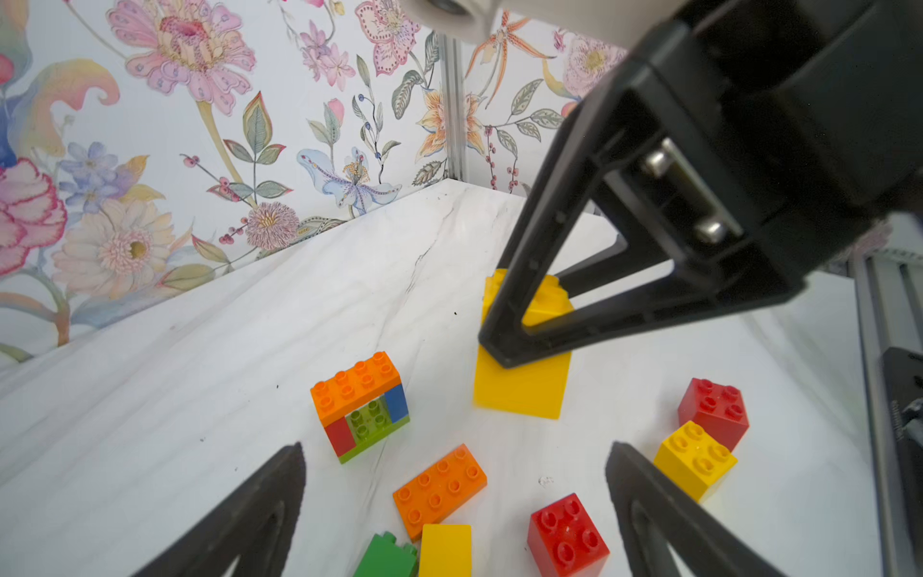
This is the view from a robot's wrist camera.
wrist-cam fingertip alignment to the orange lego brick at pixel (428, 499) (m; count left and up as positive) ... [+0.021, -0.144]
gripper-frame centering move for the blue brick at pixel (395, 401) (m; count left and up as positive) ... [+0.051, -0.116]
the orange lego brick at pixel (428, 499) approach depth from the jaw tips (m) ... 0.076
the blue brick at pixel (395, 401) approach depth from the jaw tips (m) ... 0.134
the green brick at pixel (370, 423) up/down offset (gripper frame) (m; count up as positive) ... -0.127
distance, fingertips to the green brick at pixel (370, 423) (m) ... 0.191
